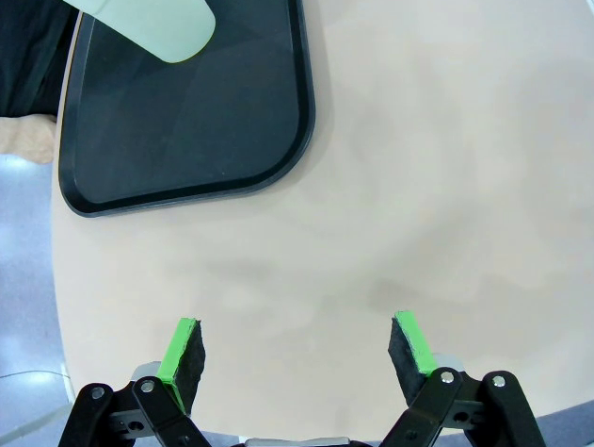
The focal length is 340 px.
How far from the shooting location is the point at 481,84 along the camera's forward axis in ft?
0.726

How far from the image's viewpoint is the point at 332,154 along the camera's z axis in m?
0.244

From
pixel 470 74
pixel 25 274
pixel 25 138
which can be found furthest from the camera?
pixel 25 274

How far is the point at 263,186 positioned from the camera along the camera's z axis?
242 mm

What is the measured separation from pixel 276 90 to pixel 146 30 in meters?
0.115

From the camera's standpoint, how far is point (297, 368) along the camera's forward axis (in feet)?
0.793

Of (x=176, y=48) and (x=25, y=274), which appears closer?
(x=176, y=48)

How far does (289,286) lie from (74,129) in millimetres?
279

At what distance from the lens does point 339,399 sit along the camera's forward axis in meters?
0.233

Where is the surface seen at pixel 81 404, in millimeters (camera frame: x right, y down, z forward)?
(-64, 53, 77)

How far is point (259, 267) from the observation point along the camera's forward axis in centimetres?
25.1

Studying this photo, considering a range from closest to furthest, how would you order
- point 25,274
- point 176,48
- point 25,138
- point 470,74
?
point 470,74 < point 176,48 < point 25,138 < point 25,274

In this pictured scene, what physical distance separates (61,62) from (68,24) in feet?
0.200

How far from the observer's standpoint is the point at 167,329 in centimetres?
26.7

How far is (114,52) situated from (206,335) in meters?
0.302

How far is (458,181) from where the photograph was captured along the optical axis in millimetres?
223

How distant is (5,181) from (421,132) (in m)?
2.311

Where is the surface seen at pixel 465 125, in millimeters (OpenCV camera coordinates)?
(124, -72, 223)

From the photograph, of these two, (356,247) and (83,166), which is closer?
(356,247)

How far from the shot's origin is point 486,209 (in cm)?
21.8

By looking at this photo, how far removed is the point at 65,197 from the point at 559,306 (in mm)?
447

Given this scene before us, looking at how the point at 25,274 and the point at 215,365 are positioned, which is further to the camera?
the point at 25,274

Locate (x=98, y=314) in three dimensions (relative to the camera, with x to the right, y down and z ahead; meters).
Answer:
(-0.194, 0.088, 0.285)
